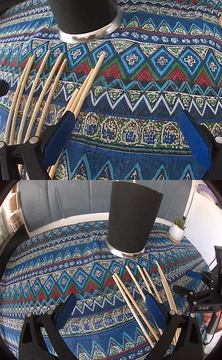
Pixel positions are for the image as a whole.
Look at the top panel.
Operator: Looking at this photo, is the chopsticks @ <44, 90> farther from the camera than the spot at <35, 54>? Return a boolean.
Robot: False
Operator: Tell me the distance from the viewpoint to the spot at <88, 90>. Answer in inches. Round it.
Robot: 6in from the camera.
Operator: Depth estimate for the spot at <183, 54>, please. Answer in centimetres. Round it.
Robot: Somewhere near 15cm.
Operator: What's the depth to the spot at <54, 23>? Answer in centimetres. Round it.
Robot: Somewhere near 23cm.
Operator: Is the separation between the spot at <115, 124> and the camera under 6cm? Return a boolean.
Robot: False
